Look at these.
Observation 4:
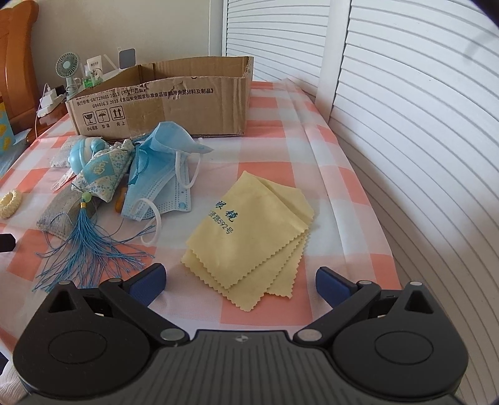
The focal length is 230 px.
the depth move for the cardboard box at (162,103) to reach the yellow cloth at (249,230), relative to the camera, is closer
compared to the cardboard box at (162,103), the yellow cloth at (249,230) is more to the right in this shot.
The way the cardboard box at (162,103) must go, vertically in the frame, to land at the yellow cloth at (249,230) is down.
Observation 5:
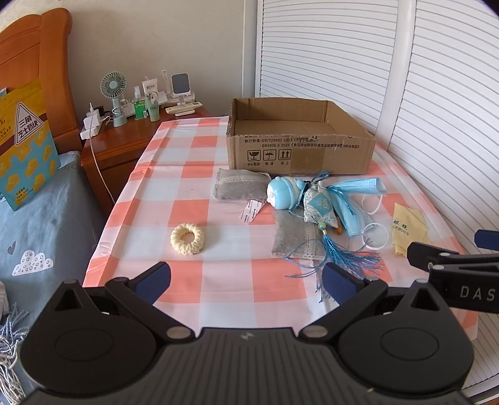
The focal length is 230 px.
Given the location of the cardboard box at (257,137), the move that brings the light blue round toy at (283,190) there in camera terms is 3.2 cm to the left, 8.2 cm up and 3.2 cm forward.
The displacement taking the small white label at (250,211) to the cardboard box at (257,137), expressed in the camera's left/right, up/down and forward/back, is 1.1 cm to the right, 11.0 cm up and 0.7 cm forward.
